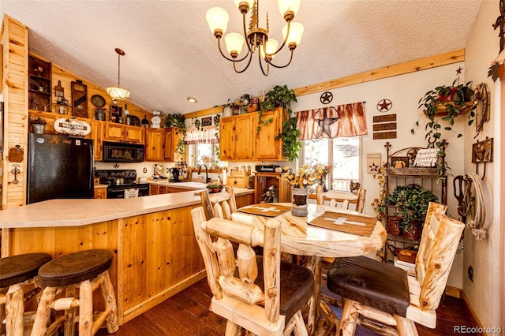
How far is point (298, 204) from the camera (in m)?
1.641
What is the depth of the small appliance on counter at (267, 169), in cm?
333.0
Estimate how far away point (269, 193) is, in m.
3.297
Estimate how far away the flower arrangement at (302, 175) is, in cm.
157.6
